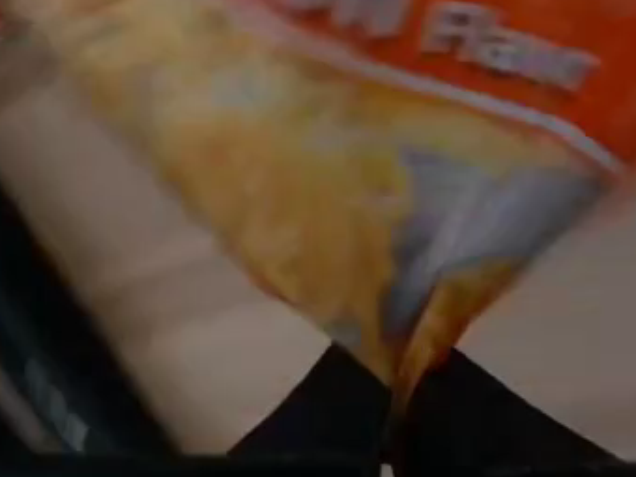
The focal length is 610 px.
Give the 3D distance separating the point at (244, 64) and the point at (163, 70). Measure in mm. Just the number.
18

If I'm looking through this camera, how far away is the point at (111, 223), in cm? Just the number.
14

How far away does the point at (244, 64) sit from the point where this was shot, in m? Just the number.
0.12

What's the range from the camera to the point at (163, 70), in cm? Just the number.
12

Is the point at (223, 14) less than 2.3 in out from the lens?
no

